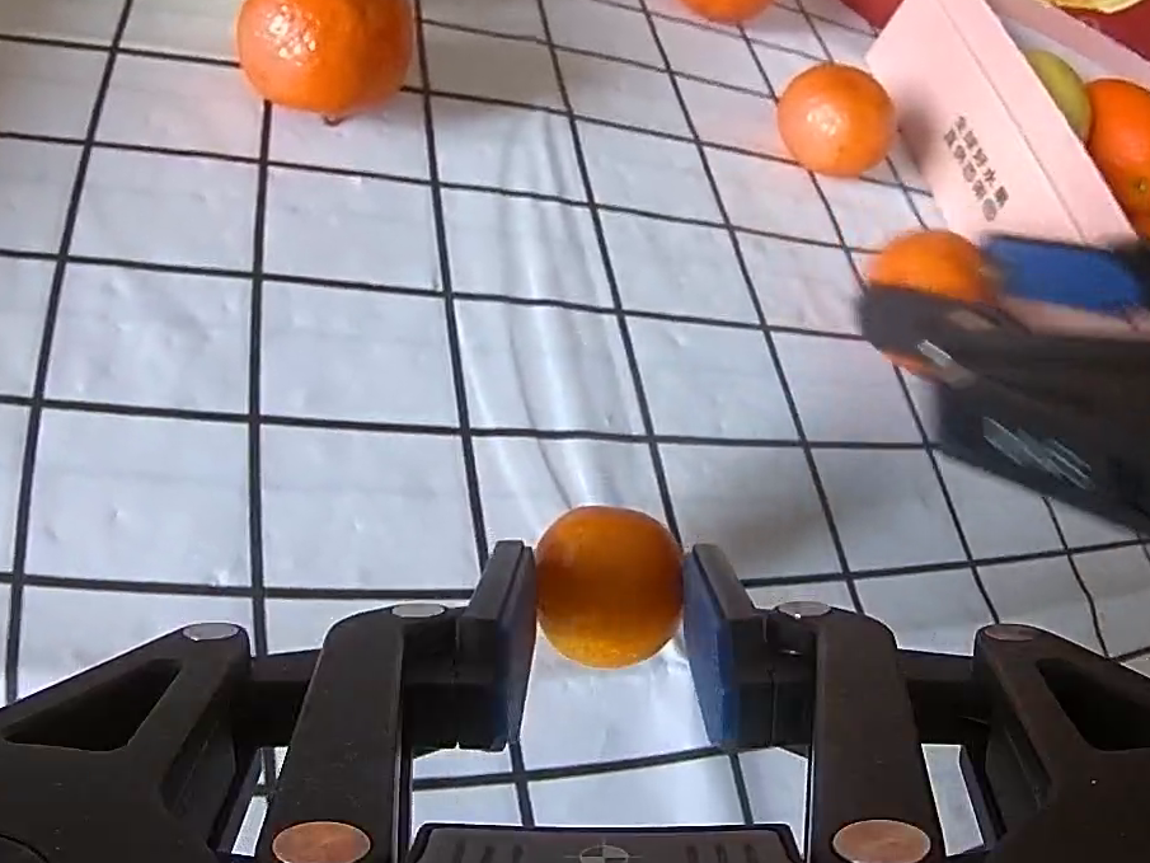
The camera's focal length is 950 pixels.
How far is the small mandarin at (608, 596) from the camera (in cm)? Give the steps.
Real size ≈ 2.6 cm
Endpoints: (608, 506), (608, 669)
Size in pixels = 669 - 506 = 163 px
Distance from the camera = focal length * real size / size in pixels = 950 * 2.6 / 163 = 15.2 cm
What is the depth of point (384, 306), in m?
0.222
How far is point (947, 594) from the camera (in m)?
0.239
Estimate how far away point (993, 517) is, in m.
0.264
